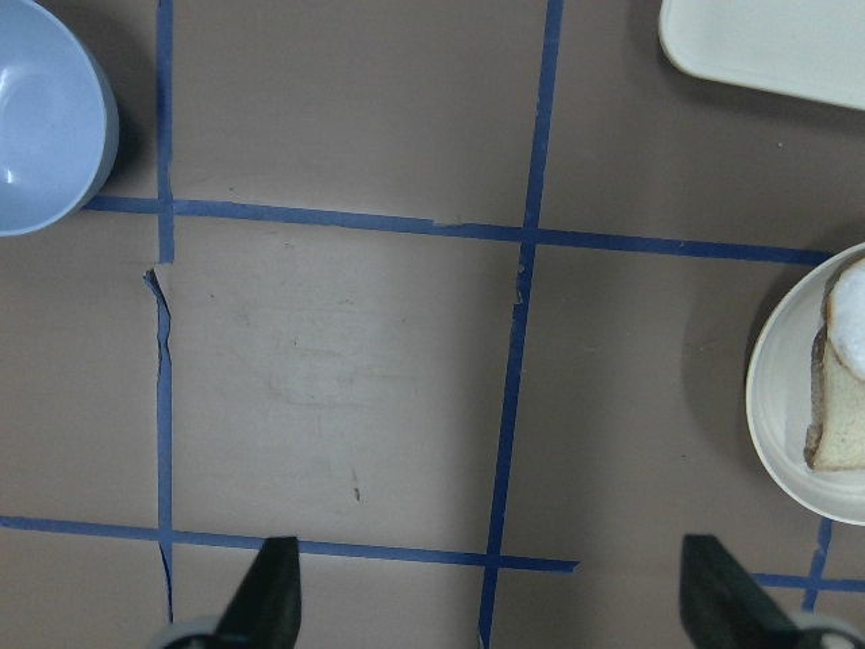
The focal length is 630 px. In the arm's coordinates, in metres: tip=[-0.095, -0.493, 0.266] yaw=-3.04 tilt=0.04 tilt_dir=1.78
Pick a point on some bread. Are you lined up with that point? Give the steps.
Bread: pixel (835, 433)
Going straight down, the gripper lands at: (455, 350)
Error right in the picture ≈ 0.255 m
Error up in the picture ≈ -0.058 m
Picture right, in the arm's axes = (cos(yaw), sin(yaw)) = (cos(-3.04), sin(-3.04)) = (-0.995, -0.101)
Picture up, in the arm's axes = (-sin(yaw), cos(yaw)) = (0.101, -0.995)
Move = error right × picture right + error up × picture up = 0.255 × (-0.995, -0.101) + (-0.058) × (0.101, -0.995) = (-0.260, 0.032) m
Goal = tip + move = (-0.095, -0.493) + (-0.260, 0.032) = (-0.355, -0.461) m
Length of the move = √((-0.260)² + 0.032²) = 0.262 m
Lined up (within 0.02 m)? 0.262 ≥ 0.02, so no
